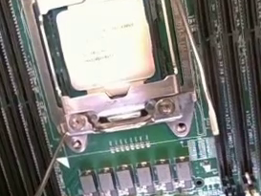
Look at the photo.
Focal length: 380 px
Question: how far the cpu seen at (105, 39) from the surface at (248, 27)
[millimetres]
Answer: 66mm.

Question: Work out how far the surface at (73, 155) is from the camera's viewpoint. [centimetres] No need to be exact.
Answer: 20cm.

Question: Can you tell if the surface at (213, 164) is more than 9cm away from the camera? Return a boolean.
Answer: True

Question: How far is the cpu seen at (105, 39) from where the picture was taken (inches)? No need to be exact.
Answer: 7in.

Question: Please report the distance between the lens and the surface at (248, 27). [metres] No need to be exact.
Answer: 0.18m.

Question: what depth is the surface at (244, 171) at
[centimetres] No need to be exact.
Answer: 19cm.

